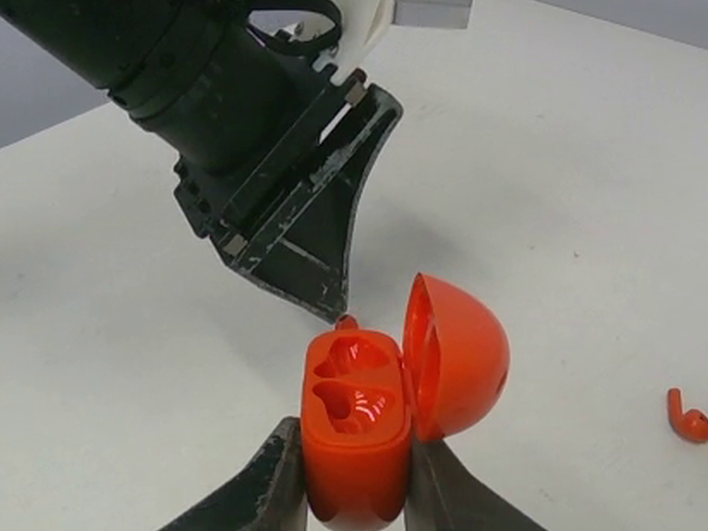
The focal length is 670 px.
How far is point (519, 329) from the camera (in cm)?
38.4
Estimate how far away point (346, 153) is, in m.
0.288
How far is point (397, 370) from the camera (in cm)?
13.5
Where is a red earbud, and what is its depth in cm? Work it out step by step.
Pixel: (693, 427)
Edges: (669, 403), (707, 440)
Apparent span = √((707 − 669)² + (440 − 403)²) = 53 px
Physical span ≈ 2.5 cm
Distance from the camera = focal length × physical span / apparent span = 670 × 2.5 / 53 = 31.6 cm
